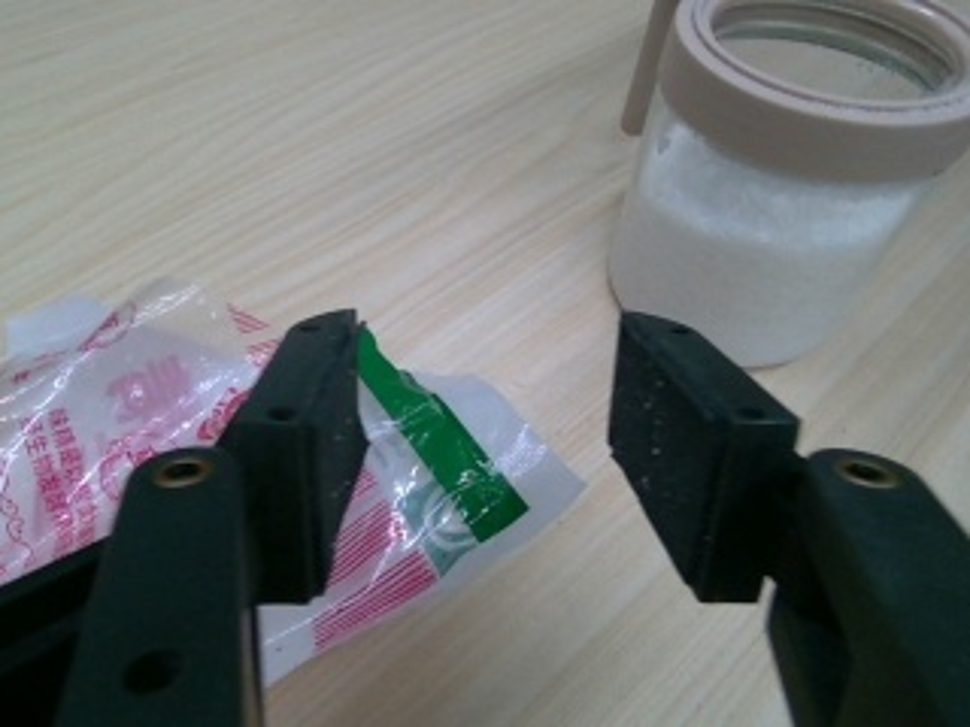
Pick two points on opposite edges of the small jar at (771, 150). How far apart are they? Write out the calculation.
Real size ≈ 7.2 cm
Edge pixels: (657, 93), (904, 217)
Apparent size = √((904 - 657)² + (217 - 93)²) = 276 px
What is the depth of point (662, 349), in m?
0.095
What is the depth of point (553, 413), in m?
0.207
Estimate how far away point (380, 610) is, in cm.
12.5
